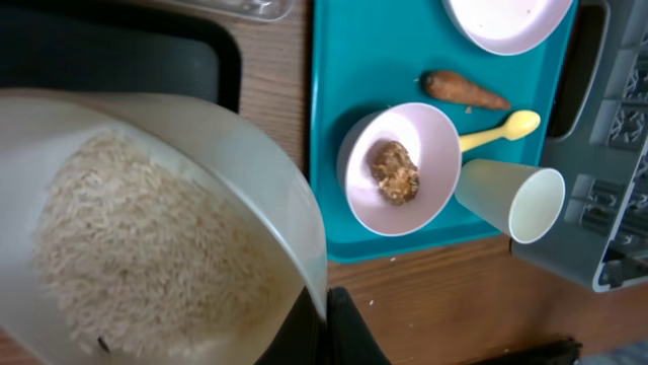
Query: Relative to the gripper, how far over to the left or right is the small white cup located at (511, 193)? Report lengths in millimeters.
Result: 171 millimetres right
Query: Operator question: is the pinkish-white round bowl located at (412, 123) to the gripper's left in this view? Answer yes or no.
Result: no
Query: Work out how far the small white cup located at (511, 193) is from the camera's viewpoint. Report lengths in millimeters.
Result: 299 millimetres
Query: If the gripper moves 100 millimetres in the direction it points, is it still short of the pinkish-white round bowl located at (412, 123), or not? Answer yes or no.
Result: yes
